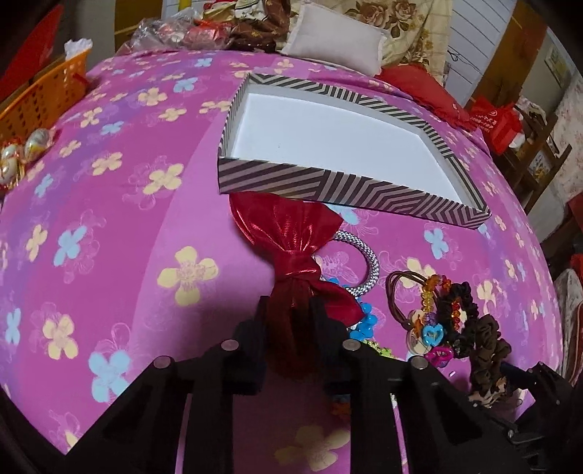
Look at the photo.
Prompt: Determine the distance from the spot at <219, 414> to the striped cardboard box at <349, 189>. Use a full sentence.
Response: The distance from the spot at <219, 414> to the striped cardboard box at <349, 189> is 16.8 cm.

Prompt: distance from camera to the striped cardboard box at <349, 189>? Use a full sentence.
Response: From where the picture was taken, the striped cardboard box at <349, 189> is about 17.2 cm away.

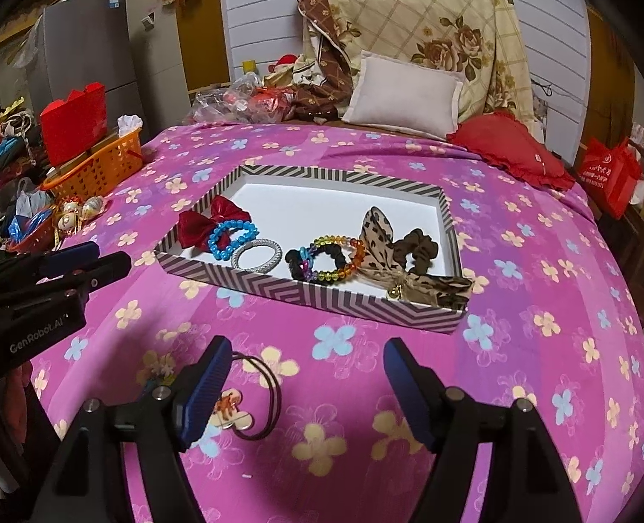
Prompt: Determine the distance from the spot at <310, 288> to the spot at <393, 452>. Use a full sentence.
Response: The distance from the spot at <310, 288> to the spot at <393, 452> is 15.0 cm.

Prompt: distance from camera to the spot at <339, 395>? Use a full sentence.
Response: From where the picture was taken, the spot at <339, 395> is about 18.3 cm away.

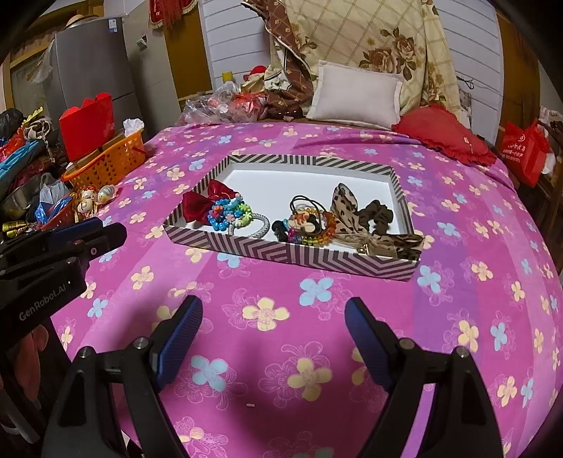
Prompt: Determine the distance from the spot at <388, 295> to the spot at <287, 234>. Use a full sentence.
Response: The distance from the spot at <388, 295> to the spot at <287, 234> is 14.1 cm.

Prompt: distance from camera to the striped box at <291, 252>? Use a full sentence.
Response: From where the picture was taken, the striped box at <291, 252> is about 23.1 cm away.

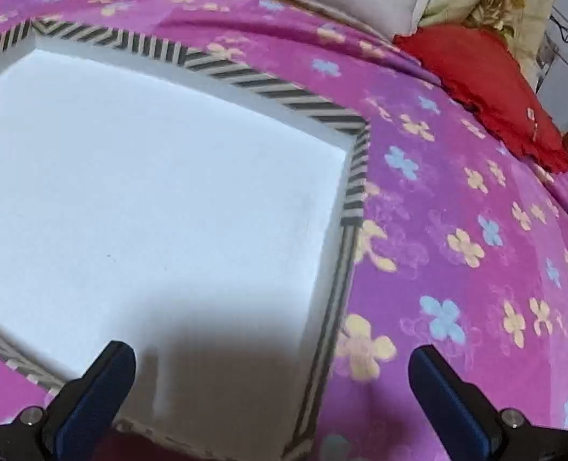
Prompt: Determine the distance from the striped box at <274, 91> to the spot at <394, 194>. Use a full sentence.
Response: The distance from the striped box at <274, 91> to the spot at <394, 194> is 12.1 cm.

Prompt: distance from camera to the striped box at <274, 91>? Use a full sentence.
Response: From where the picture was taken, the striped box at <274, 91> is about 22.4 cm away.

